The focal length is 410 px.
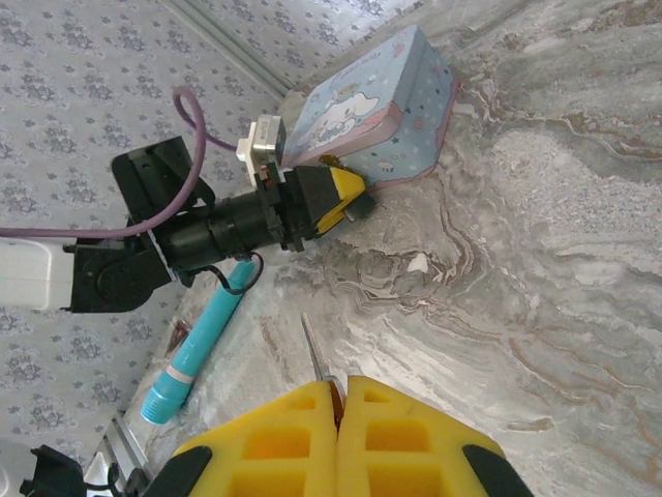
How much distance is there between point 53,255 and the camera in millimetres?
298

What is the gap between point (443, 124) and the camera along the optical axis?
390 mm

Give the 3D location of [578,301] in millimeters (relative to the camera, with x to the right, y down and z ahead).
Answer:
(138, 30, 226)

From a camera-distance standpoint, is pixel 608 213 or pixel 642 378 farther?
pixel 608 213

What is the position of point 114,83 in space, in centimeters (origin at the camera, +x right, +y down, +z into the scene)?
(-38.8, -29.1, 70.9)

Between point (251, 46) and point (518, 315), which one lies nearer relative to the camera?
point (518, 315)

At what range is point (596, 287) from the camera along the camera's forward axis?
222mm

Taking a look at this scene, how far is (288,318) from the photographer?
441mm

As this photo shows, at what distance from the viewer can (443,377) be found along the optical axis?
267mm

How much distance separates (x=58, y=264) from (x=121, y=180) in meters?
0.078

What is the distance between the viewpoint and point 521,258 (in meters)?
0.266

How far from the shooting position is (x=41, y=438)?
624 mm

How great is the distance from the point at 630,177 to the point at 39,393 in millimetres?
789

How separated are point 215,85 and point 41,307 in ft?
2.062

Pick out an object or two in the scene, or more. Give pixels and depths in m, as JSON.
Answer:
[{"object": "marbled bench", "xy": [538, 260], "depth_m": 0.256}, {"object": "cartoon-printed tin", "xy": [367, 115], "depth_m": 0.359}]

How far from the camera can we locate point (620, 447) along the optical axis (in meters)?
0.182

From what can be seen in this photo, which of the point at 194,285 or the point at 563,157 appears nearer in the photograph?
the point at 563,157

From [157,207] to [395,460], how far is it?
0.314 meters
